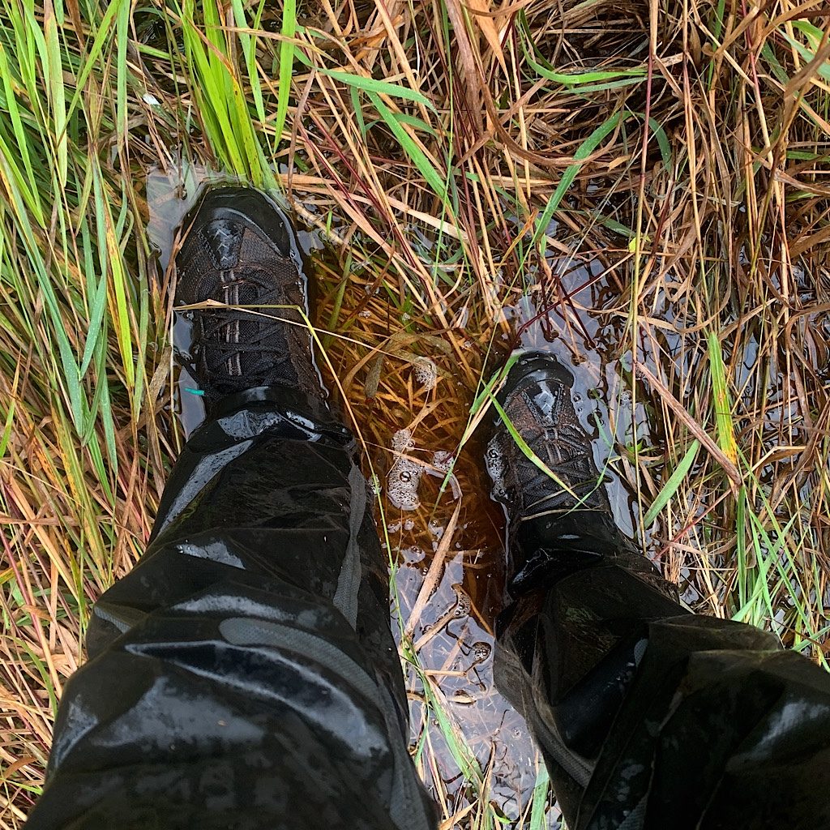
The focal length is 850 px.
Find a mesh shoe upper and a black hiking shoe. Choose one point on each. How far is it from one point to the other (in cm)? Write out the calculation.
Mesh shoe upper: at (244, 277), depth: about 72.6 cm
Black hiking shoe: at (555, 498), depth: about 74.7 cm
Offset across the image: about 32.9 cm
Depth offset = 74.7 - 72.6 = 2.1 cm
Distance = sqrt(offset across the image^2 + depth offset^2) = sqrt(32.9^2 + 2.1^2) = 33.0 cm
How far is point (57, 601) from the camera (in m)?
0.698
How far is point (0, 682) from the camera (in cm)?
71.0
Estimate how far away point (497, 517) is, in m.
0.780
